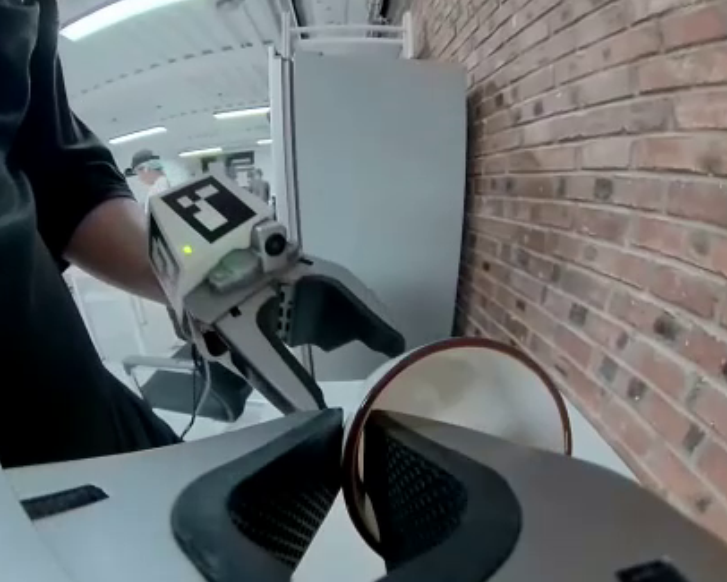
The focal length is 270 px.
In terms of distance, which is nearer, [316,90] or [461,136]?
[316,90]

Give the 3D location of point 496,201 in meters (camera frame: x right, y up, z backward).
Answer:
(0.379, 0.250, -0.704)

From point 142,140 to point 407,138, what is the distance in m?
5.134

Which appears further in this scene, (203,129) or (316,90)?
(203,129)

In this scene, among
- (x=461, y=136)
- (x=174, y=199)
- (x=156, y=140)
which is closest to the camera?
(x=174, y=199)

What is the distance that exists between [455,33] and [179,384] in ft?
5.422

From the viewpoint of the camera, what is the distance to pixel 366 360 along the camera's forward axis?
2.961 ft

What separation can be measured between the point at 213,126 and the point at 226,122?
21.9cm

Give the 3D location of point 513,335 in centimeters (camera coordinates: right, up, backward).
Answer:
(39.9, -12.2, -67.6)

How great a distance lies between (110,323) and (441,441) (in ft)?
9.401

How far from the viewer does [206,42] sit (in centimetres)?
205.2

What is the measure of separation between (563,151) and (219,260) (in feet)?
2.032

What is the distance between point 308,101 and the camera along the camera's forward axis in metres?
0.617

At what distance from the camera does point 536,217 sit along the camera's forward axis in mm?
553

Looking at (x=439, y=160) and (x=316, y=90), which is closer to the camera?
(x=316, y=90)

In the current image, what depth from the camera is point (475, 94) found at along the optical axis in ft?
2.332

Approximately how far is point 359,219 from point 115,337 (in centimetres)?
255.2

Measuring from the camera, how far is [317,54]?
57.4 cm

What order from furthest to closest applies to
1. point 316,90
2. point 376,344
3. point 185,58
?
1. point 185,58
2. point 316,90
3. point 376,344

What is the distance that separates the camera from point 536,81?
45.3 cm

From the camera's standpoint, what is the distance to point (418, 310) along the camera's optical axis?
2.883 ft

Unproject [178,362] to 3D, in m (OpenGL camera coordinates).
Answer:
(-0.564, -0.225, -0.723)

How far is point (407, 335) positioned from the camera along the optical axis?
904mm
